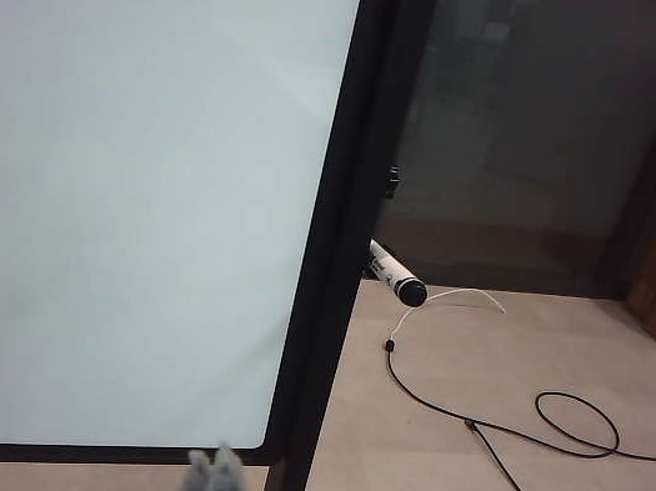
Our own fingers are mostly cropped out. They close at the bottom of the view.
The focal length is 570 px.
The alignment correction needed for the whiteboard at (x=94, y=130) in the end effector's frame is 9 cm to the left and 3 cm down.
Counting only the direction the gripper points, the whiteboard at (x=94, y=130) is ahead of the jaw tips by 25 cm.
